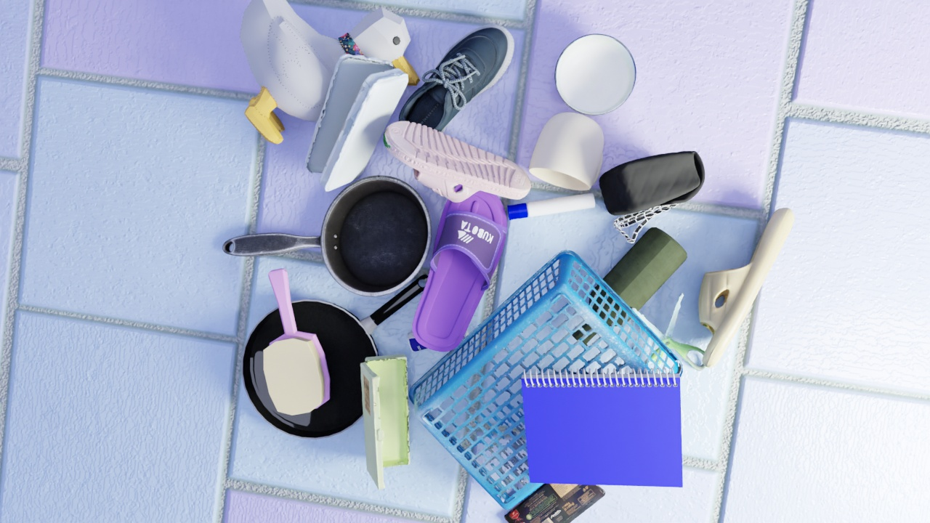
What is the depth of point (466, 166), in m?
0.96
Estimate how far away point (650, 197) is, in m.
0.91
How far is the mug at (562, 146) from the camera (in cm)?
99.9
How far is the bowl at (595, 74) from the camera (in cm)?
100.1
